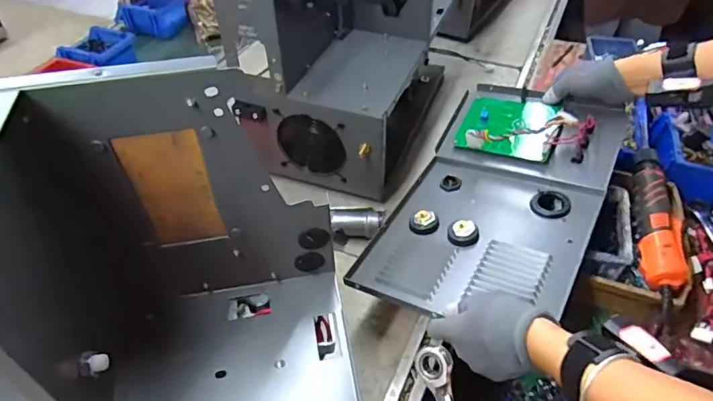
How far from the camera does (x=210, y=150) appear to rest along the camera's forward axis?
0.37m

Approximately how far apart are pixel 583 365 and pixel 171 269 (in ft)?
1.21

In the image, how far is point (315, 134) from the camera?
759 millimetres

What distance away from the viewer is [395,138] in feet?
3.25

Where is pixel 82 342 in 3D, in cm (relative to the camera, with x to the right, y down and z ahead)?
(-21.3, 11.0, 39.8)

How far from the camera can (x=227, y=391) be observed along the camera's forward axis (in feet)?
1.57

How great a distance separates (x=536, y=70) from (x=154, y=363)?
0.93 meters

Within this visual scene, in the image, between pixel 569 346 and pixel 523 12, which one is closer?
pixel 569 346

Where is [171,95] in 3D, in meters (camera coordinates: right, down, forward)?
(-0.120, -0.068, 0.333)

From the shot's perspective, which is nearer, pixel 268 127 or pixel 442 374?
pixel 442 374

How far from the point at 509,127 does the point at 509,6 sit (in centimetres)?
68.1

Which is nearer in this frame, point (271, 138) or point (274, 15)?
point (274, 15)

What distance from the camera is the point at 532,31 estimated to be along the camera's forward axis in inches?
47.77

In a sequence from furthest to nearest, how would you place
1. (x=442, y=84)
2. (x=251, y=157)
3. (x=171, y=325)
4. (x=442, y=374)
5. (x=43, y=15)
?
(x=43, y=15) → (x=442, y=84) → (x=171, y=325) → (x=251, y=157) → (x=442, y=374)

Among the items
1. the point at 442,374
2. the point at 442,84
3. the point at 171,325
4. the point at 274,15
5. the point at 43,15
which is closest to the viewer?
the point at 442,374

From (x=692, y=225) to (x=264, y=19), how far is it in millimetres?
656

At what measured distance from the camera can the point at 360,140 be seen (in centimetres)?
72.9

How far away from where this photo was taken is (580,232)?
0.61 metres

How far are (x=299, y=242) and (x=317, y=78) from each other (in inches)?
14.27

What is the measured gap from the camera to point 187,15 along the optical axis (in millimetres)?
1177

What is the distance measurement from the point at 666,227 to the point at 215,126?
55.9 cm

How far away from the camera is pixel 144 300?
1.525ft

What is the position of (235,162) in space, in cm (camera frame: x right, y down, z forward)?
(-9.1, -2.8, 38.3)
